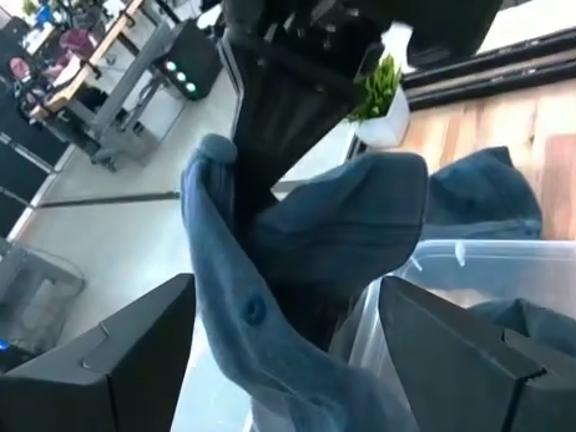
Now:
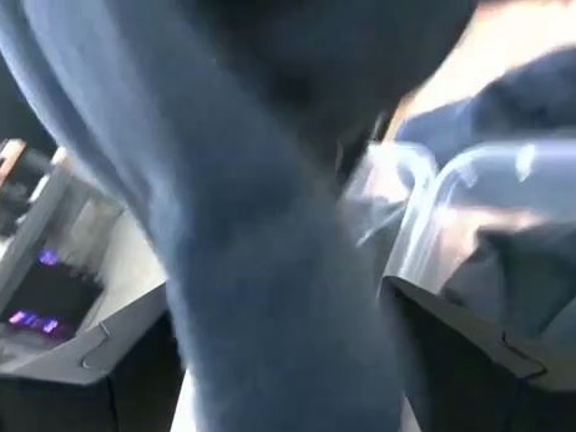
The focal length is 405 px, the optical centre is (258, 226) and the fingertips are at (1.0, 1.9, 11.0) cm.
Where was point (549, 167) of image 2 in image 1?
[481, 257]
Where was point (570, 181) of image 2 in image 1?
[498, 268]
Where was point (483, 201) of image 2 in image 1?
[431, 283]
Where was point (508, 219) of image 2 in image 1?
[454, 299]
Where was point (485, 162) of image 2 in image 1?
[430, 251]
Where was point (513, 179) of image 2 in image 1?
[454, 265]
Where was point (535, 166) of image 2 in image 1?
[469, 255]
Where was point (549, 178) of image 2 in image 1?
[481, 266]
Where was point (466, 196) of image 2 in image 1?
[417, 278]
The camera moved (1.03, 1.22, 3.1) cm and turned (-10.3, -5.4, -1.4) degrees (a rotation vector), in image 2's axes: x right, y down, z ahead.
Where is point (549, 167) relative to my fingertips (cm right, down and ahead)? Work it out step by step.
In image 1: (481, 257)
Lens distortion: small
Without the rotation = (481, 257) rotated by (10.3, 5.4, 1.4) degrees = (534, 190)
Shift in y = 190 - 167 = 23 px
Pixels from centre = 190 - 226 = -36 px
Depth = (focal length × move down - pixels from centre × move ahead) / shift = (405 × 1.22 - (-36) × 3.1) / 23 = (494.1 - (-111.6)) / 23 = 605.7 / 23 = 26.3 cm
Right of the camera ≈ 19.2 cm
Down from the camera ≈ -3.9 cm
From the fingertips = (right, down, depth) - fingertips = (19.2, -3.9, 26.3) - (1.0, 1.9, 11.0) = (18.2, -5.8, 15.3) cm
Would the fingertips close on that exact spot? no
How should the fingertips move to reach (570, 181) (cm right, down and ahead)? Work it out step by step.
In image 1: (498, 268)
Lens distortion: small, but the shift is too small to rely on once the turn is undone
Depth by eye ≈ 25.7 cm
Right of the camera ≈ 20.1 cm
Down from the camera ≈ -2.9 cm
From the fingertips = (right, down, depth) - fingertips = (20.1, -2.9, 25.7) - (1.0, 1.9, 11.0) = (19.1, -4.8, 14.7) cm
Would the fingertips close on that exact spot? no
